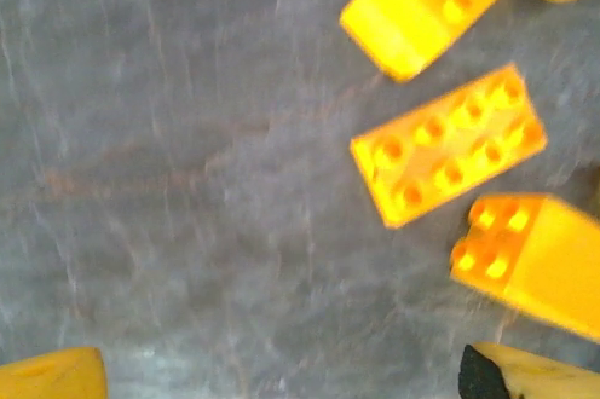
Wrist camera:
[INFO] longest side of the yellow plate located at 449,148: 7 cm
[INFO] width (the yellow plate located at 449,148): 3 cm
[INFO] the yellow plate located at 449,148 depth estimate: 16 cm
